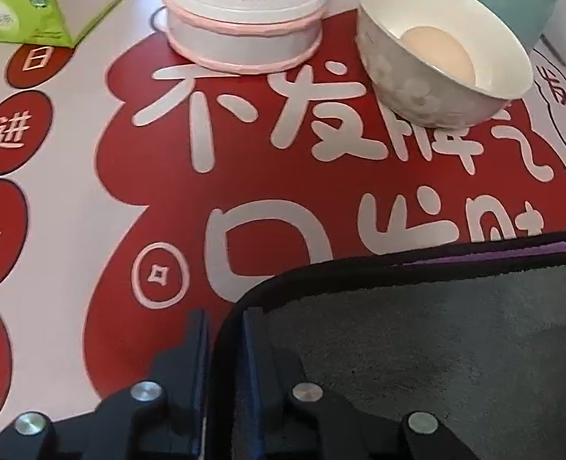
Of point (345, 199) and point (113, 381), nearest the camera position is point (113, 381).
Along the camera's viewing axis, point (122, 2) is 23.3 centimetres out.
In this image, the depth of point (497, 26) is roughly 18.9 centimetres.
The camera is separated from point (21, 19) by 17.9 centimetres.
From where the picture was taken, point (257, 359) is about 8.7 centimetres away.
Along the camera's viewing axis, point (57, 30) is 19.0 centimetres out.
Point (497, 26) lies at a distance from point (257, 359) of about 24.2 centimetres.
